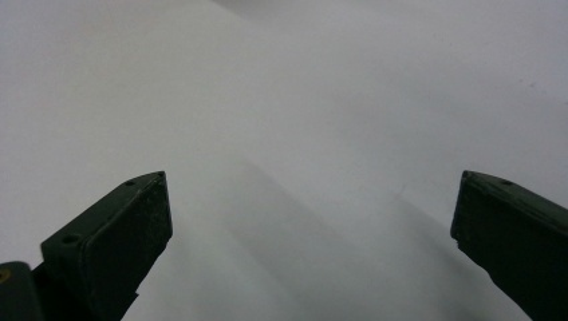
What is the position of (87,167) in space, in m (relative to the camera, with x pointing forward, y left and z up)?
(0.146, 0.099, -0.004)

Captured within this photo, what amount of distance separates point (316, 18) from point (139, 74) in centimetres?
11.0

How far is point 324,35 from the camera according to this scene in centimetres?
16.6

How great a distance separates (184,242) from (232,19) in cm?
13.8

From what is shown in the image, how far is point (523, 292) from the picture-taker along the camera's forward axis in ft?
0.222

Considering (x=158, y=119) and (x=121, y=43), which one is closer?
(x=158, y=119)

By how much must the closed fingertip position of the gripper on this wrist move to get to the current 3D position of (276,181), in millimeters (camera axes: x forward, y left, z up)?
(17, 12, -3)

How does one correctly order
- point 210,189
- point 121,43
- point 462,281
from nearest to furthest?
point 462,281
point 210,189
point 121,43

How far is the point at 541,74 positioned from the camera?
0.136 m

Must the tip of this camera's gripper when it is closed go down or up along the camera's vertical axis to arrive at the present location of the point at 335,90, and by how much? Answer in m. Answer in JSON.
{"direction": "up", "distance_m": 0.042}

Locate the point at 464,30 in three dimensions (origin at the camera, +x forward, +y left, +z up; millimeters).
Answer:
(154, -96, 70)

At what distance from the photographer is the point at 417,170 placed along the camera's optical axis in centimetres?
12.3

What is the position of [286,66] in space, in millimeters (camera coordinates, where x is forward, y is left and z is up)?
(159, -1, 52)

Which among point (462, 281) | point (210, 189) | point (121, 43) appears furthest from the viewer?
point (121, 43)

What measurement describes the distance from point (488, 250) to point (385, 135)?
0.067 m

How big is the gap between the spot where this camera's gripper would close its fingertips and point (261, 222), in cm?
2.8

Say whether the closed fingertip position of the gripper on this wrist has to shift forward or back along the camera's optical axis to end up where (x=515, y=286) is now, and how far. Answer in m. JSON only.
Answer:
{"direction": "back", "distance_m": 0.043}

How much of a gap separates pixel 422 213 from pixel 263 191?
0.215ft

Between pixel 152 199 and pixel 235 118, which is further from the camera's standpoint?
pixel 235 118

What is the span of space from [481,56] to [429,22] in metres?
0.034

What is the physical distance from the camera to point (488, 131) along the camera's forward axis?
0.127m

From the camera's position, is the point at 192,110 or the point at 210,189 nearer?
the point at 210,189

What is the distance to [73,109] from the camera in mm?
166

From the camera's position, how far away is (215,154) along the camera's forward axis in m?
0.140

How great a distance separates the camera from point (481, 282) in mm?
102

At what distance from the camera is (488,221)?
0.074 m

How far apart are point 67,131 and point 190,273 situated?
111mm
